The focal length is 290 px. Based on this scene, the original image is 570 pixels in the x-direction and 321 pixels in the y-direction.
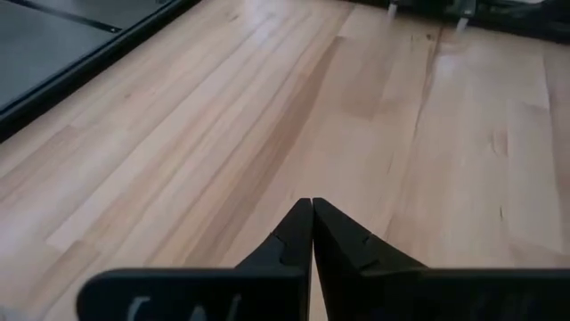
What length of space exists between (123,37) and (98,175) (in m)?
0.22

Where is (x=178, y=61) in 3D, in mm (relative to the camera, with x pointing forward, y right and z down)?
(383, -145, -134)

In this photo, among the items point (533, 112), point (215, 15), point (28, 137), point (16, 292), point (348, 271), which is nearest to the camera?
point (348, 271)

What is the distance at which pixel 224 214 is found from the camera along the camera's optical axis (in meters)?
0.25

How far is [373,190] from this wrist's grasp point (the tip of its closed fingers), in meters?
0.17

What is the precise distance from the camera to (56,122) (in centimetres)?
31.4

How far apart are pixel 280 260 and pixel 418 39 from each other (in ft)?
1.48

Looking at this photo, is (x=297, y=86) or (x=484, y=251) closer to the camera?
(x=484, y=251)

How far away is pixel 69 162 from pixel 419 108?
0.38 metres

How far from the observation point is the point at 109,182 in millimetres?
267

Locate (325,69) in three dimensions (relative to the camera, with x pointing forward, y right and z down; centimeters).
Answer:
(37.4, 5.0, -12.2)

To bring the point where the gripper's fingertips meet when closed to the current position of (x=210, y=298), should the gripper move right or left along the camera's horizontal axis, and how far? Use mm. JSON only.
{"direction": "left", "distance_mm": 19}

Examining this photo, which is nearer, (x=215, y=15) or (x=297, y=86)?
(x=297, y=86)

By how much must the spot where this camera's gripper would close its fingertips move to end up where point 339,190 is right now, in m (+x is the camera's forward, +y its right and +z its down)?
(0.154, 0.038, 0.006)

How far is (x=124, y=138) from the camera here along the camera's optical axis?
30.0 cm

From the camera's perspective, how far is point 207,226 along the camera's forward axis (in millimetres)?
241

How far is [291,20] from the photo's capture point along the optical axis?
45.2 centimetres

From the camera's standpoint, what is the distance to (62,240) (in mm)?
232

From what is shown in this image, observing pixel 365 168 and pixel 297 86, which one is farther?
pixel 297 86

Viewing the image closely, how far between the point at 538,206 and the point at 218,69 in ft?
1.22

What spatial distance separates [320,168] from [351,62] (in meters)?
0.18

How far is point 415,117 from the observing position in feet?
1.05

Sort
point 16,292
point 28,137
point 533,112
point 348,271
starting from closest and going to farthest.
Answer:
point 348,271
point 16,292
point 28,137
point 533,112

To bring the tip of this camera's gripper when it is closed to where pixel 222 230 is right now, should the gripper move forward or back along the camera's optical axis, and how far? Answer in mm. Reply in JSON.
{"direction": "forward", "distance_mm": 129}

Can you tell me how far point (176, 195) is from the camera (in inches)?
10.19

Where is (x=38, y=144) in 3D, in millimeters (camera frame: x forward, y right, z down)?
(294, -256, -20)

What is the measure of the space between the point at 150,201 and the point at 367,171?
0.20m
